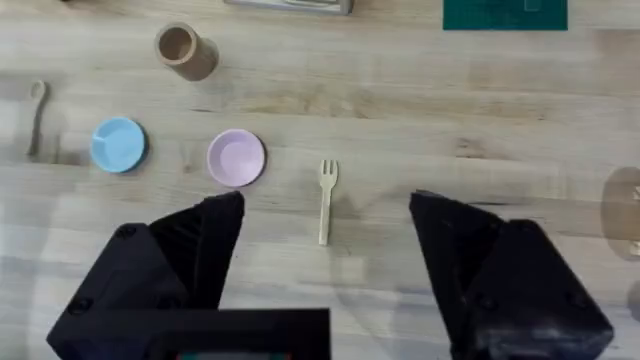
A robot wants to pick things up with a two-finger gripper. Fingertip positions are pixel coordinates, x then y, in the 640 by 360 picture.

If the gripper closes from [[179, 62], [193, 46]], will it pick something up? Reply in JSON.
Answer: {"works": false, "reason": "too_narrow"}

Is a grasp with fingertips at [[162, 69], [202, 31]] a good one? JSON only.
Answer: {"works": true}

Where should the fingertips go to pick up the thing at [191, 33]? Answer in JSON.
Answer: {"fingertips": [[166, 75], [206, 33]]}

